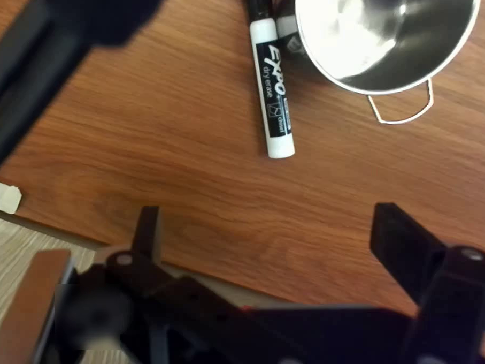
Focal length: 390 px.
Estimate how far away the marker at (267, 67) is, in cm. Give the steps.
Physical span ~ 1.8 cm
Opposite edges: (254, 70), (280, 66)
Span in the image = sqrt((280 - 254)**2 + (70 - 66)**2) = 26 px
Distance from the camera = focal length * physical span / span in the image = 390 * 1.8 / 26 = 27.0 cm
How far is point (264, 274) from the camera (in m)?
0.325
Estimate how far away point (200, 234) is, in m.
0.314
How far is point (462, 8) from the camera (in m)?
0.212
